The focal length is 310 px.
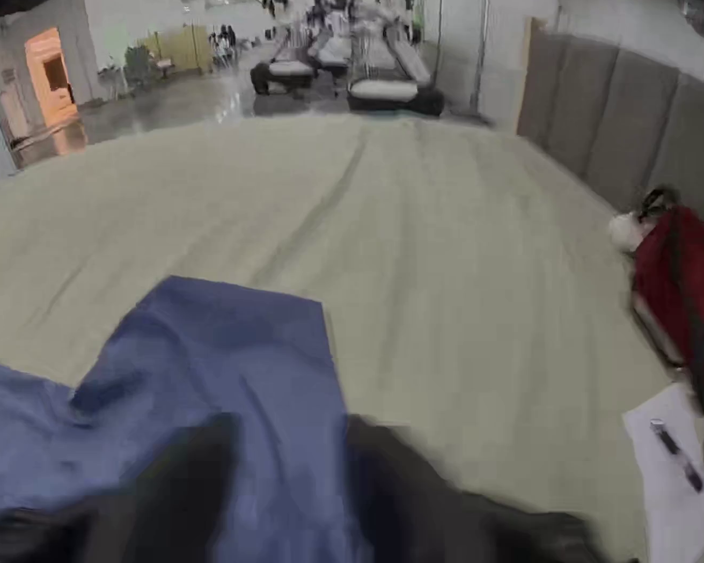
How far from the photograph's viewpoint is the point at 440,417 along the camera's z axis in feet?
0.644

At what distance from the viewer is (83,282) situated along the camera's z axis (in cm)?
25.1

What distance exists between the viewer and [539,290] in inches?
11.72

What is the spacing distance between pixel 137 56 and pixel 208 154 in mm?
6537

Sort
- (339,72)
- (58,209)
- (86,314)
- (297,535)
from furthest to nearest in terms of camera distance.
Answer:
1. (339,72)
2. (58,209)
3. (86,314)
4. (297,535)

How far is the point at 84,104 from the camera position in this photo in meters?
3.964

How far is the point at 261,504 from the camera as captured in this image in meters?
0.118

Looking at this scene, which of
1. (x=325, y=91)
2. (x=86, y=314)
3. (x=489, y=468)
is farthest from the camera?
(x=325, y=91)

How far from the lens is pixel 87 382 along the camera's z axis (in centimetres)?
16.3

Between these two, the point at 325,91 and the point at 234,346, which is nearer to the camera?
the point at 234,346

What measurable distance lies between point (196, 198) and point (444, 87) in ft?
12.269

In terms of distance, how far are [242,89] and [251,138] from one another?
4.082 metres

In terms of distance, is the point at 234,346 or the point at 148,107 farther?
the point at 148,107

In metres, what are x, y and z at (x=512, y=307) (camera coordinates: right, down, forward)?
(0.158, 0.024, 0.277)

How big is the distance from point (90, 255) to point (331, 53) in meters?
4.730

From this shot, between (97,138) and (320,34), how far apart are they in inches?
130.17

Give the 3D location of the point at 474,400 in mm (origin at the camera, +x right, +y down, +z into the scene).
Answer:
(94, 86, 207)

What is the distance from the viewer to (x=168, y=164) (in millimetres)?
480

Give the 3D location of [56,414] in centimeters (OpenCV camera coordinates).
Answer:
(-22.2, 10.5, 14.1)

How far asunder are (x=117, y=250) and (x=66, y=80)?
7.650m

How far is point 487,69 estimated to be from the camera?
2.253m

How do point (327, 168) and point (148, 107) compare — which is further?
point (148, 107)

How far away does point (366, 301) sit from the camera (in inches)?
10.52
